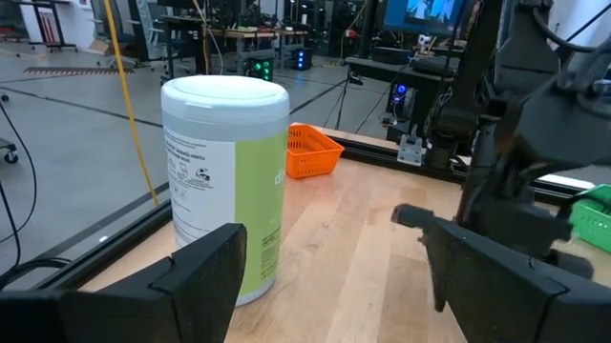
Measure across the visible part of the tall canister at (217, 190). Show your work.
Real span ≈ 9.7 cm
Opposite edges: (171, 190), (283, 190)
Span in the image = 283 - 171 = 112 px
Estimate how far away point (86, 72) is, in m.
4.634
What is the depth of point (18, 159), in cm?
220.1
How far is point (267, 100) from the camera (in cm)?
24.1
